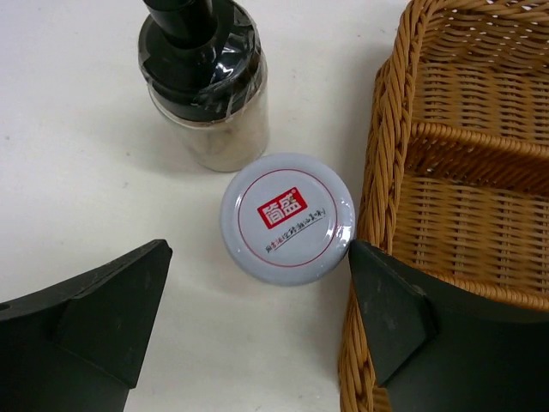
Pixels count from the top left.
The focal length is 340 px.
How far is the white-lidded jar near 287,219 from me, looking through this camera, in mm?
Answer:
around 150 millimetres
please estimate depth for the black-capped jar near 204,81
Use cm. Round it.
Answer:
around 15 centimetres
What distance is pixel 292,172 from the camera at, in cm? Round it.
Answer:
around 15 centimetres
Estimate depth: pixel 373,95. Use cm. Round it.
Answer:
around 26 centimetres
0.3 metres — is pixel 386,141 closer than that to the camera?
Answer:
yes
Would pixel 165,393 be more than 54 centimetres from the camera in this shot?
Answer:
no
